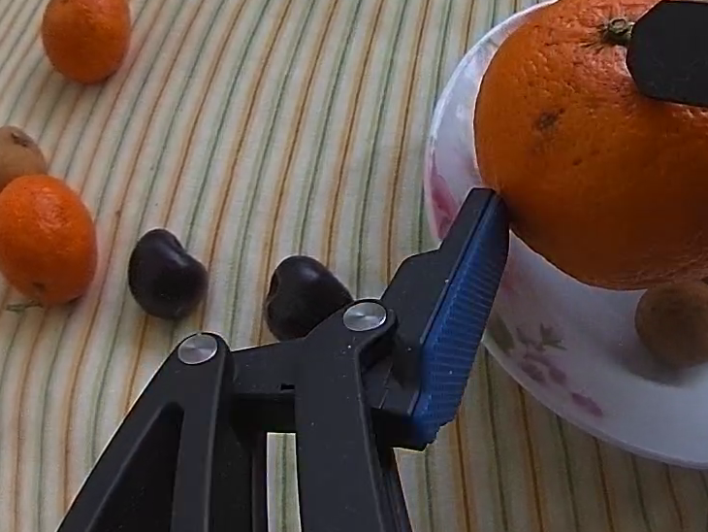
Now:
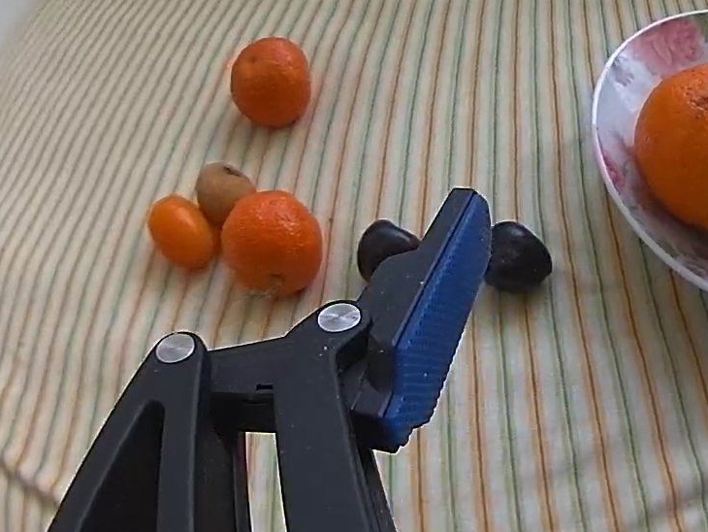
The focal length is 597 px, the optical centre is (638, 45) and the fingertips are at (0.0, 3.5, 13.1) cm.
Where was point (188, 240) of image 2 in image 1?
out of view
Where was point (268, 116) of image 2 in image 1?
[76, 70]
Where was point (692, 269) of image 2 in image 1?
[526, 365]
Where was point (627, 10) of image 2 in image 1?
out of view
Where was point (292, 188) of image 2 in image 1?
[86, 166]
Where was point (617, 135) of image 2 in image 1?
[463, 151]
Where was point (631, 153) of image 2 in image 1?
[475, 180]
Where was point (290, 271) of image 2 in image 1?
[51, 281]
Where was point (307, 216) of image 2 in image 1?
[76, 214]
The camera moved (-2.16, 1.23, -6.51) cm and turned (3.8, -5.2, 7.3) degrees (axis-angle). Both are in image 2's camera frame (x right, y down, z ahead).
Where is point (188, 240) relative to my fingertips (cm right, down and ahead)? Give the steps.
Same point in image 1: out of view, so can't triangulate
Estimated depth: about 15.9 cm
Right of the camera: about -16.0 cm
Down from the camera: about 6.9 cm
From the fingertips = (right, down, depth) - fingertips = (-16.0, 6.9, 15.9) - (0.0, 3.5, 13.1) = (-16.0, 3.4, 2.8) cm
Is that point where the fingertips would close? no
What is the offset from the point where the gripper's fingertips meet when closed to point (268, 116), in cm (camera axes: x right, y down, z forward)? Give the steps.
Same point in image 1: (76, 70)
Lens distortion: too large to triangulate
Estimated depth: about 21.6 cm
Right of the camera: about -15.6 cm
Down from the camera: about 3.0 cm
From the fingertips = (right, down, depth) - fingertips = (-15.6, 3.0, 21.6) - (0.0, 3.5, 13.1) = (-15.6, -0.5, 8.5) cm
Is that point where the fingertips would close? no
